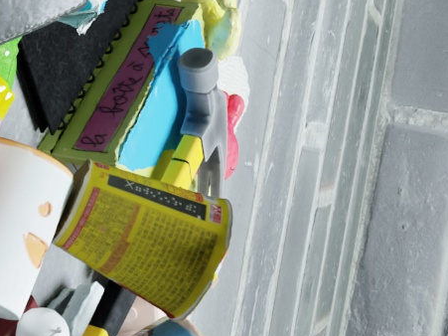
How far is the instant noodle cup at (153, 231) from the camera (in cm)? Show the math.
Endpoints: (66, 210), (220, 265)
True size ≈ 12.2 cm
Size in pixels = sqrt((220 - 66)^2 + (265 - 210)^2) = 164 px
Focal length ≈ 910 px
Depth = focal length * true size / size in pixels = 910 * 12.2 / 164 = 67.7 cm
